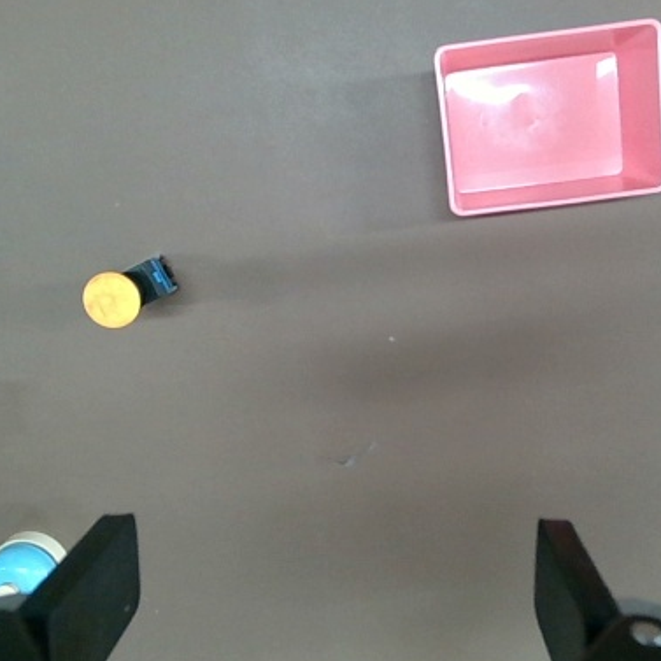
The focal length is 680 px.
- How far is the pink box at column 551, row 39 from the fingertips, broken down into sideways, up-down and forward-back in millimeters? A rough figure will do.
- 119 mm to the right, then 189 mm up, then 298 mm forward
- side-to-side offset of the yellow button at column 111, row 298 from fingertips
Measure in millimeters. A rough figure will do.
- 173 mm to the left
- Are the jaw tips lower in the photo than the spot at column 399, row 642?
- no
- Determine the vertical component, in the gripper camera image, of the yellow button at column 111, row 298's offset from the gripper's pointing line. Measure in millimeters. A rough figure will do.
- 20 mm up
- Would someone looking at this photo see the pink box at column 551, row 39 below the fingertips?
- no
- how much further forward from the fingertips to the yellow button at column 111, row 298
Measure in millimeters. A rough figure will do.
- roughly 299 mm
